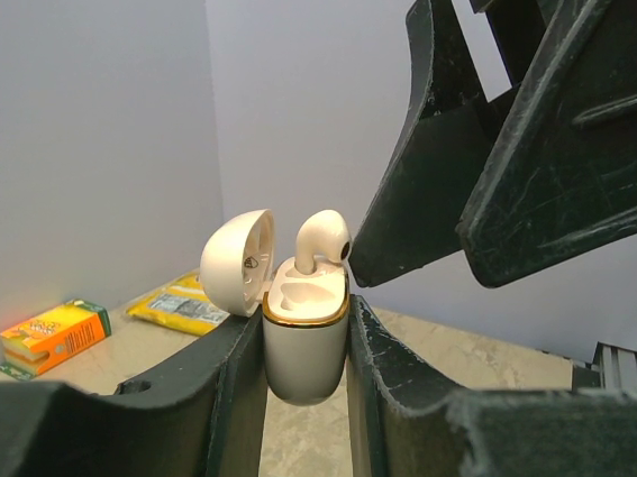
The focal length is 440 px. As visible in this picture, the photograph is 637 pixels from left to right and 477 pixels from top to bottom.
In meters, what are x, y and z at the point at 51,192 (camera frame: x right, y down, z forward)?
(-0.386, -0.067, 0.640)

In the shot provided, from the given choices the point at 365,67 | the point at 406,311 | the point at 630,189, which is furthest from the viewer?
the point at 406,311

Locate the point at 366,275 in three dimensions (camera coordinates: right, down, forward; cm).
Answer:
(1.6, 1.2, 14.2)

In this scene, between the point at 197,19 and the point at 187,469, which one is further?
the point at 197,19

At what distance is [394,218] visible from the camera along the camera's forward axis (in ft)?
0.480

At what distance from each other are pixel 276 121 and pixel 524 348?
1.875 feet

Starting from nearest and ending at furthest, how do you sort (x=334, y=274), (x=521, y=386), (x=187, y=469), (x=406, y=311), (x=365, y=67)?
(x=187, y=469)
(x=334, y=274)
(x=521, y=386)
(x=365, y=67)
(x=406, y=311)

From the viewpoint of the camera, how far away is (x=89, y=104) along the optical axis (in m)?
0.665

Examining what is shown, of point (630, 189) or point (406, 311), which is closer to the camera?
point (630, 189)

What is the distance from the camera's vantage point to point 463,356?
24.82 inches

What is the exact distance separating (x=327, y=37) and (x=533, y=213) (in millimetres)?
717

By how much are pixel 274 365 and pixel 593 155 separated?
85 mm

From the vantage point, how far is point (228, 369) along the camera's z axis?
0.085 meters

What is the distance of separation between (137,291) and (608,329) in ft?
2.544

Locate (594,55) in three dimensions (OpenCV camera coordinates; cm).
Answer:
(5.5, -3.6, 8.4)

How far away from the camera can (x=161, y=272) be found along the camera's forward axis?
0.837 metres

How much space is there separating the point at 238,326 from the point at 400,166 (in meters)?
0.077

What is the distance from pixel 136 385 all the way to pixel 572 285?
69.8 centimetres

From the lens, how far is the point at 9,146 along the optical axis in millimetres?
583

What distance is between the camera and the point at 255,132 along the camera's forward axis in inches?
33.49

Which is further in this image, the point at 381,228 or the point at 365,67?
the point at 365,67

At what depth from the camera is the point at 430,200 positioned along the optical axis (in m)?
0.150

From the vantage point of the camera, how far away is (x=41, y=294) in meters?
0.652
